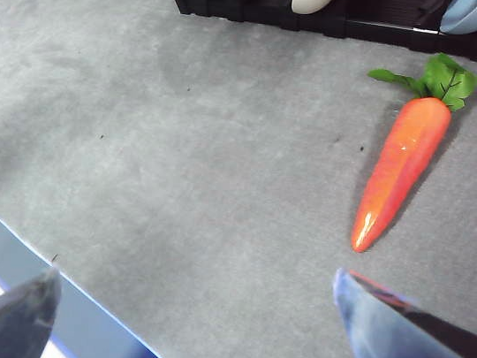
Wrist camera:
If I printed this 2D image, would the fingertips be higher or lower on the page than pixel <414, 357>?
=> higher
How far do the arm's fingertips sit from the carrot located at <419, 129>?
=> approx 10.5 in
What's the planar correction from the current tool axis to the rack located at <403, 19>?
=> 8.2 in right; 3.9 in up
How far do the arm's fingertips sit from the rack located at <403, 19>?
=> approx 16.1 in
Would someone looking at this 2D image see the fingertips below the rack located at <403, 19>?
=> yes
